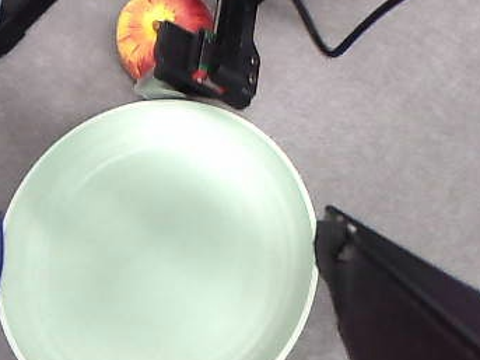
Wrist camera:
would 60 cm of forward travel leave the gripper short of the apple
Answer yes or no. no
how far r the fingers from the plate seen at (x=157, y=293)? About 28.2 cm from the plate seen at (x=157, y=293).
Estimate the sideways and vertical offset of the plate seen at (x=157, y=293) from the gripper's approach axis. The gripper should go 0.3 cm left and 18.0 cm down.
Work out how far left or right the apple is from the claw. Maybe 0.3 cm right.
